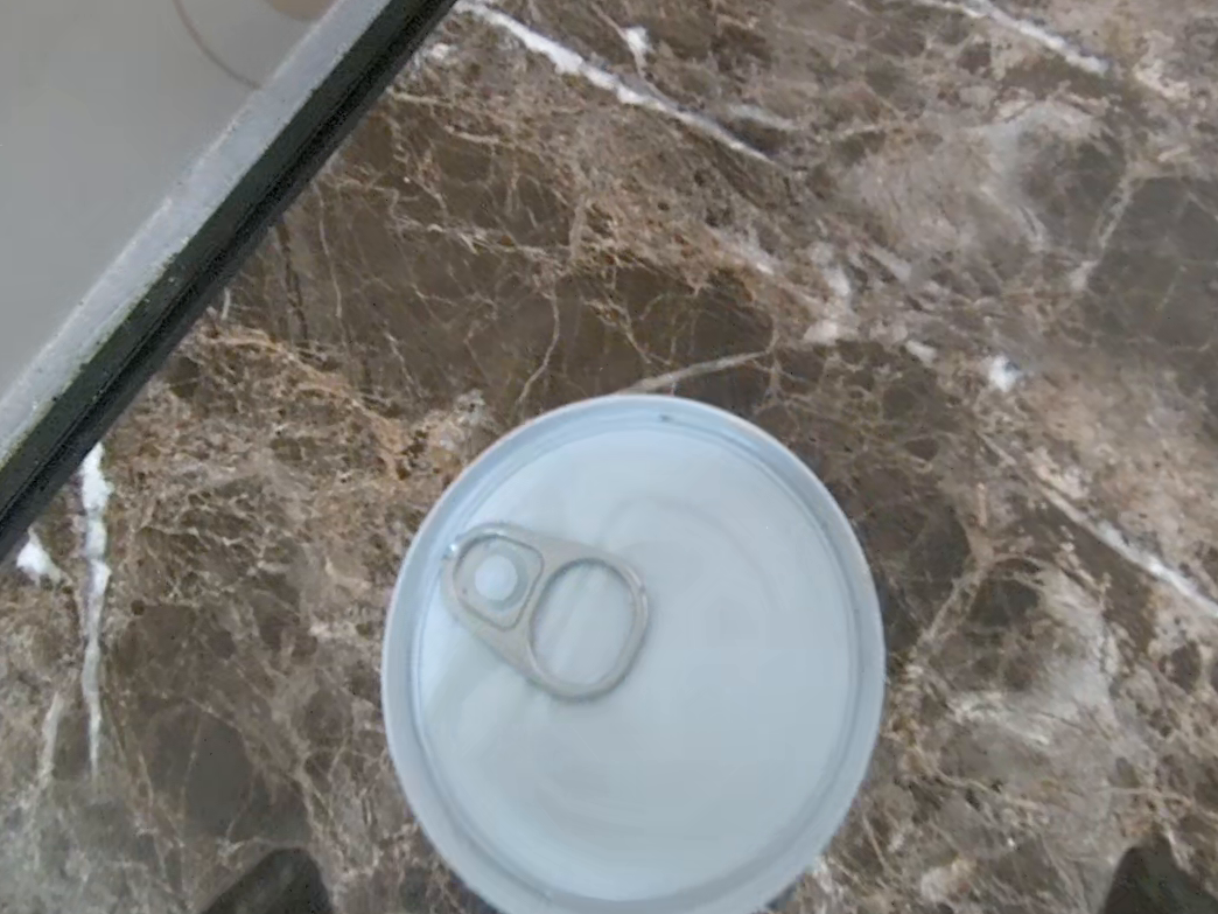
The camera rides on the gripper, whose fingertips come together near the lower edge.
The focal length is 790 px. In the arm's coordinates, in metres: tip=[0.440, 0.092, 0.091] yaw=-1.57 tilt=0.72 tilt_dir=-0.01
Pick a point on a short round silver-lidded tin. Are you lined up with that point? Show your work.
Short round silver-lidded tin: pixel (631, 676)
Where the gripper would land if lowered vertically: (703, 866)
Error right in the image ≈ -0.011 m
Error up in the image ≈ 0.025 m
Image right, in the arm's axes = (cos(yaw), sin(yaw)) = (cos(-1.57), sin(-1.57)) = (0.001, -1.000)
Image up, in the arm's axes = (-sin(yaw), cos(yaw)) = (1.000, 0.001)
Move = error right * image right + error up * image up = -0.011 * (0.001, -1.000) + 0.025 * (1.000, 0.001) = (0.025, 0.011) m
Target = tip + move = (0.440, 0.092) + (0.025, 0.011) = (0.465, 0.103) m
Distance to move = sqrt(0.025^2 + 0.011^2) = 0.027 m
Lined up (within 0.02 m)? 0.027 >= 0.02, so no
